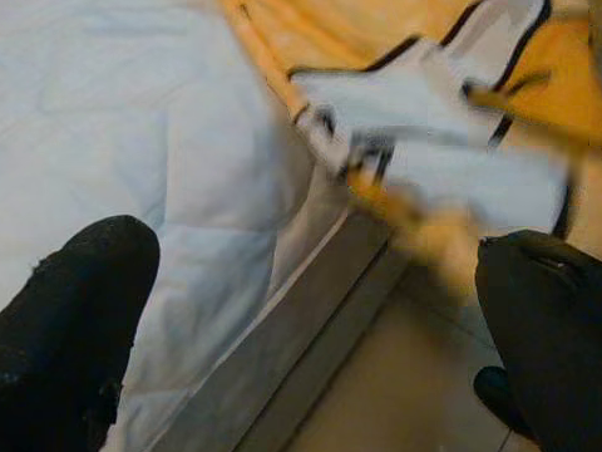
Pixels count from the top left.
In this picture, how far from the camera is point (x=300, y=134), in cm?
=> 36
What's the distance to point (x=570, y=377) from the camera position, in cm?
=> 7
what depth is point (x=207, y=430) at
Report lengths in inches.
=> 15
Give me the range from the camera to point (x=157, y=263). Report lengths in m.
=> 0.10
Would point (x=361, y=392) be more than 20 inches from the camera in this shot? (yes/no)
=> yes
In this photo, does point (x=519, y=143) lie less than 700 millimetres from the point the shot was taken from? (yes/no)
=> yes
